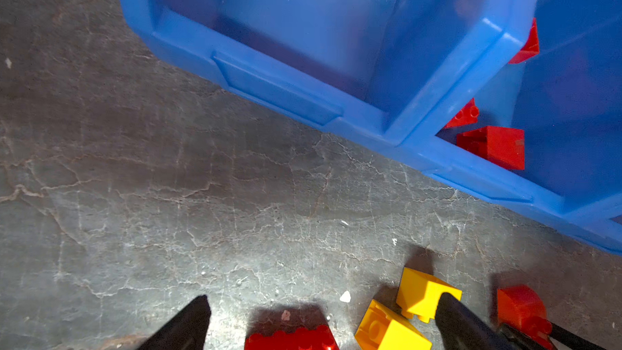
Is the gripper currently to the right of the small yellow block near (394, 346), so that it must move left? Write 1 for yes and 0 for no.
0
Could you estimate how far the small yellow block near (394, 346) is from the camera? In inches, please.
6 inches
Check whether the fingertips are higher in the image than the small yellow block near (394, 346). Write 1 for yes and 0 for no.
1
